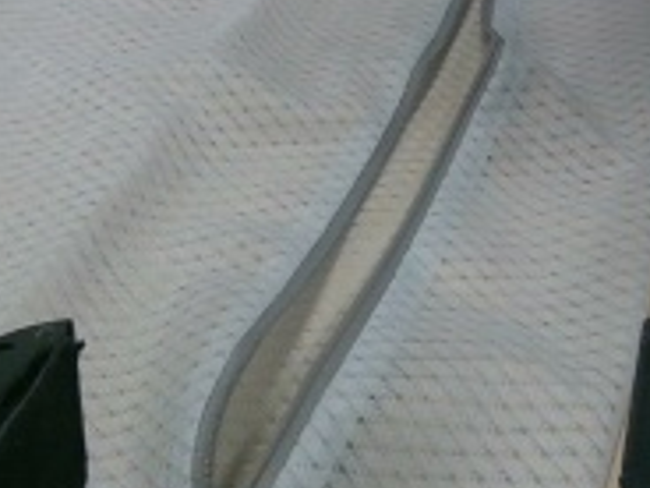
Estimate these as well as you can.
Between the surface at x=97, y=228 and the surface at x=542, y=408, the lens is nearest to the surface at x=542, y=408.
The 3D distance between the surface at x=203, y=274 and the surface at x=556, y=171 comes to 4.9 inches.
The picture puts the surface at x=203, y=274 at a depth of 9.0 inches.
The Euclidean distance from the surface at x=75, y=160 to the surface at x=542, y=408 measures 6.6 inches.
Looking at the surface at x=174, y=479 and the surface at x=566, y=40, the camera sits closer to the surface at x=174, y=479.
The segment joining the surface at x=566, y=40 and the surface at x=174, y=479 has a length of 8.9 inches.
